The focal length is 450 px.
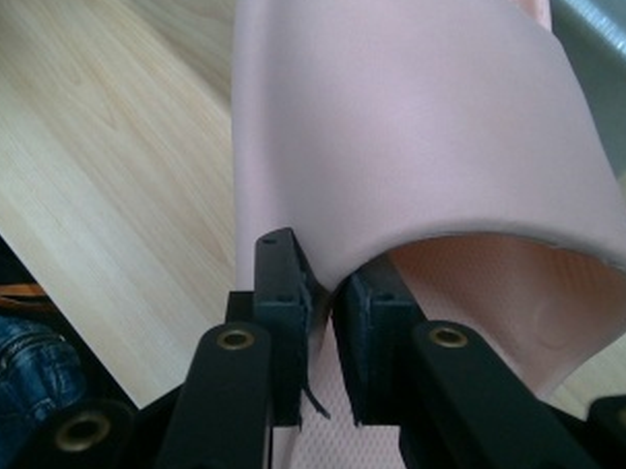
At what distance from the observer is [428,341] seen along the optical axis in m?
0.071

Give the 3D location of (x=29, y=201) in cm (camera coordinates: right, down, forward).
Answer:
(-22.6, -2.6, 34.0)

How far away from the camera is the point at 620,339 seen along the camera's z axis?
34.8 centimetres

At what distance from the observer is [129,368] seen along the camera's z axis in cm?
32.9

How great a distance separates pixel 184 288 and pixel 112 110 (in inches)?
6.16

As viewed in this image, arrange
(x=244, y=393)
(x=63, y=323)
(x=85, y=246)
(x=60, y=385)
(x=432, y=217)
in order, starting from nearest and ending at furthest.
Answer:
(x=244, y=393)
(x=432, y=217)
(x=85, y=246)
(x=60, y=385)
(x=63, y=323)

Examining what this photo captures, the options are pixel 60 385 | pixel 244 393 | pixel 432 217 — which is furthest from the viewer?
pixel 60 385

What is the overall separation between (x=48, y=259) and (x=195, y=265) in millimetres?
116

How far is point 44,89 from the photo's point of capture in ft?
1.151

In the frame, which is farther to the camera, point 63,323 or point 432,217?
point 63,323

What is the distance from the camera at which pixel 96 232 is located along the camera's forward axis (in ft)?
1.115

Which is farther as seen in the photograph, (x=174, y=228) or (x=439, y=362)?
(x=174, y=228)

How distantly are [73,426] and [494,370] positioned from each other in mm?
57

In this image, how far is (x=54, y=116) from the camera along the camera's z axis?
0.349 meters

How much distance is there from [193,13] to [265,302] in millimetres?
360

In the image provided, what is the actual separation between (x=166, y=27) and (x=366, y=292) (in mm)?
360

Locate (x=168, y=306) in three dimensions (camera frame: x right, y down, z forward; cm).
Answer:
(-11.1, 5.5, 33.6)

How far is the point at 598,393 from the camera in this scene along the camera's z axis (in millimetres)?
345

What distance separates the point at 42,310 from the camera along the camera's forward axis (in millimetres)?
399

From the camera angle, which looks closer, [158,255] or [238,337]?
[238,337]

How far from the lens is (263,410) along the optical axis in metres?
0.056

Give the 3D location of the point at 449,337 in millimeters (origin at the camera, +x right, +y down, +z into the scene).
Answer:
(22, 17, 74)
